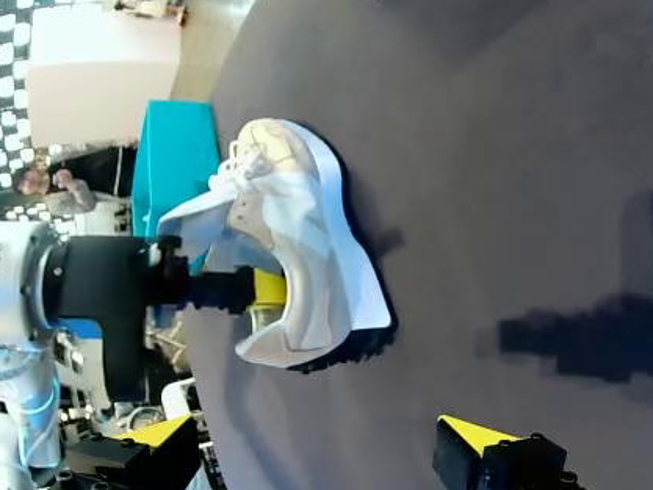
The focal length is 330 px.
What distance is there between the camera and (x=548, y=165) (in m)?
0.17

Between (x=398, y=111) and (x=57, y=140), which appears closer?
(x=398, y=111)

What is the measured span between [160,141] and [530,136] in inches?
23.05

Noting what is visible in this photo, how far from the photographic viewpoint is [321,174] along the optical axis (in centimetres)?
30.3

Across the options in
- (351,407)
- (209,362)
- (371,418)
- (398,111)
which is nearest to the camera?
(398,111)

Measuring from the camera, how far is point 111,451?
5.6 centimetres

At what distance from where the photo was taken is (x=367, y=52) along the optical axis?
11.23 inches

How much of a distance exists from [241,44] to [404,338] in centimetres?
58.5

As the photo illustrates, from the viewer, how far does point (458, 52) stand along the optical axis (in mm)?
210

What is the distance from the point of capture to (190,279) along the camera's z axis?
22.3cm

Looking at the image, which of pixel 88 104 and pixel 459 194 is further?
pixel 88 104

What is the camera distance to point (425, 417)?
0.24 m

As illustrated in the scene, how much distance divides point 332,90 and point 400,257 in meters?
0.20

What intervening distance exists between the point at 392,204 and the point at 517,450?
0.742 ft

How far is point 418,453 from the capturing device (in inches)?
9.46

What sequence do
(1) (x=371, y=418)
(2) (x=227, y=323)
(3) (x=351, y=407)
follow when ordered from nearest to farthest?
(1) (x=371, y=418) → (3) (x=351, y=407) → (2) (x=227, y=323)

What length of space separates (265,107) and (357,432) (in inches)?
17.46

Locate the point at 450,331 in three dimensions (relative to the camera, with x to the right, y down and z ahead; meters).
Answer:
(0.092, 0.061, 0.226)

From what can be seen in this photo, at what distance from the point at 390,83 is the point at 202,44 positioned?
4.41 metres

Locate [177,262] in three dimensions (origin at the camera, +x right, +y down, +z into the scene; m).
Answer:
(-0.095, 0.008, 0.196)

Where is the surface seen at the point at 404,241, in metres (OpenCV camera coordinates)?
(0.063, -0.004, 0.262)

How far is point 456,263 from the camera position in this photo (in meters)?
0.22

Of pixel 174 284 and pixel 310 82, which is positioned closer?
pixel 174 284
